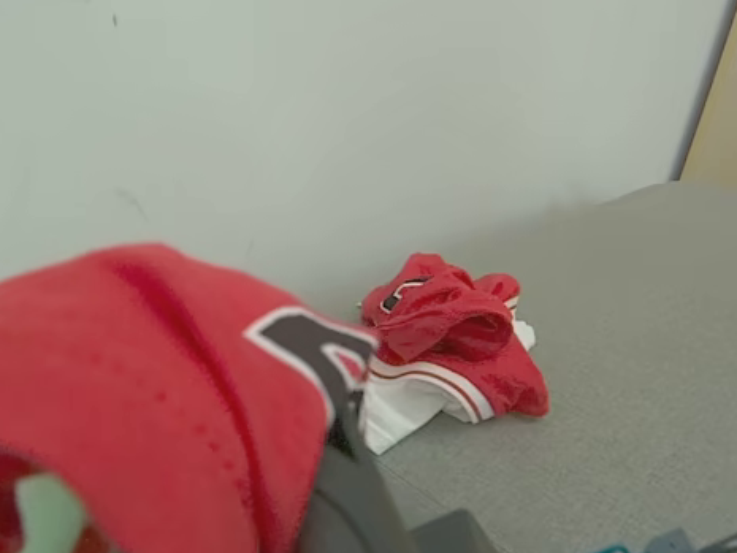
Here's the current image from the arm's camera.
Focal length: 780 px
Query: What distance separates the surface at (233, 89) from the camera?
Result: 30.0in
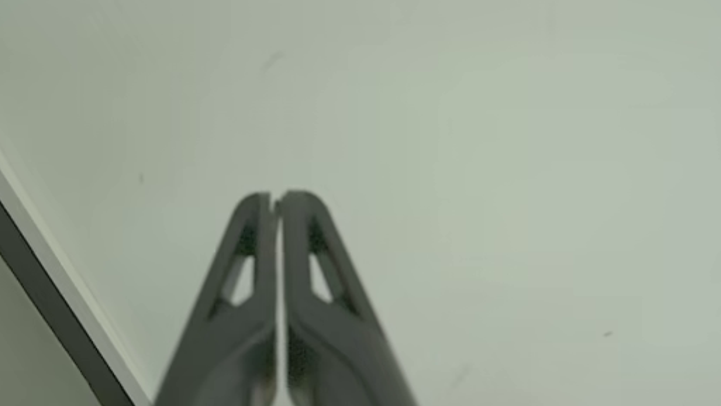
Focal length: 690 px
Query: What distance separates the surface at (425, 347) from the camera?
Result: 31.4in
